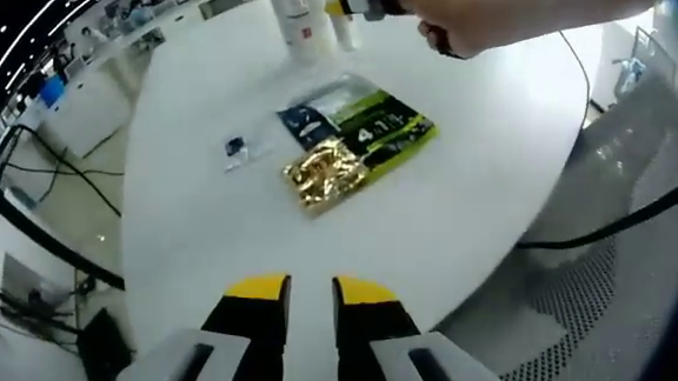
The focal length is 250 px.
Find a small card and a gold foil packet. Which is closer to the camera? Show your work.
Small card: at (236, 149), depth ≈ 26.4 cm
Gold foil packet: at (324, 173), depth ≈ 21.3 cm
Comparison: 21.3 < 26.4
Closer: gold foil packet
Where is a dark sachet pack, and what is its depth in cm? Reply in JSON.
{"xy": [361, 131], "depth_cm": 23.9}
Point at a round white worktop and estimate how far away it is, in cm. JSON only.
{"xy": [207, 196], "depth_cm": 22.9}
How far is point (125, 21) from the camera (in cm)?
266.6
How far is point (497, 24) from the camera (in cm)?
14.6
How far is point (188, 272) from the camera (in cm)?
17.9
